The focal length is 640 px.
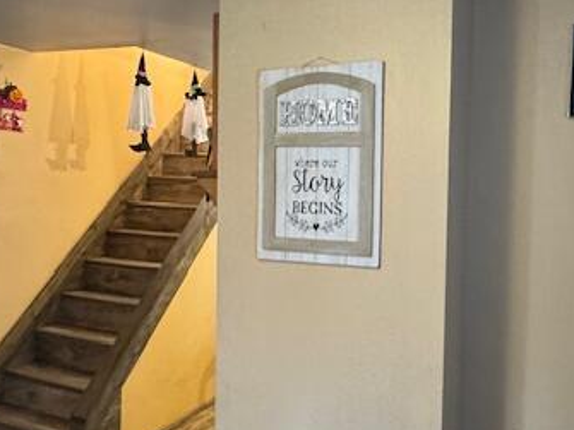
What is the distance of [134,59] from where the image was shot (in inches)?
175

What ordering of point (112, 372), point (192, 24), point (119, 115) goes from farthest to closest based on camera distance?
1. point (119, 115)
2. point (112, 372)
3. point (192, 24)

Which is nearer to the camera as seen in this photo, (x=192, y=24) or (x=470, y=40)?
(x=470, y=40)

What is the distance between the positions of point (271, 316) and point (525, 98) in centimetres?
99

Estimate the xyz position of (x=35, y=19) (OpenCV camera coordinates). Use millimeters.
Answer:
(-1097, -851, 2743)

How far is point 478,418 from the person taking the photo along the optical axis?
1.98 m

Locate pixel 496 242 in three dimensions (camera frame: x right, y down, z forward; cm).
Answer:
(63, 8, 194)

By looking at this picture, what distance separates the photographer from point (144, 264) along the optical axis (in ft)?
12.7

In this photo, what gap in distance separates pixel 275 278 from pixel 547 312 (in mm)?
812

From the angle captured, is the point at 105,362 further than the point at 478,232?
Yes

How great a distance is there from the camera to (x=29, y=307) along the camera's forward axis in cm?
370

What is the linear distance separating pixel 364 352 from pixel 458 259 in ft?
1.29

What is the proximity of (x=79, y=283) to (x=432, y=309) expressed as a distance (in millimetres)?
2892

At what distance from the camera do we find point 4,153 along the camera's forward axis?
345cm

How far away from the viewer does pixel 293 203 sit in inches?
71.1

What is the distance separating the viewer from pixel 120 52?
4292mm

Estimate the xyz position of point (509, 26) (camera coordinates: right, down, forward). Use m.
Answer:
(0.67, -0.57, 1.91)

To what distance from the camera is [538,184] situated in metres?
1.89

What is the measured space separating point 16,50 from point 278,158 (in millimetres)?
2319

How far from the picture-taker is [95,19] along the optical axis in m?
2.68

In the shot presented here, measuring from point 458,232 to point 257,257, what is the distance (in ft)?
1.92

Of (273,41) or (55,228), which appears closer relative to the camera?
(273,41)

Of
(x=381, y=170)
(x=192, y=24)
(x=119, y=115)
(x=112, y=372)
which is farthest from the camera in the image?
(x=119, y=115)
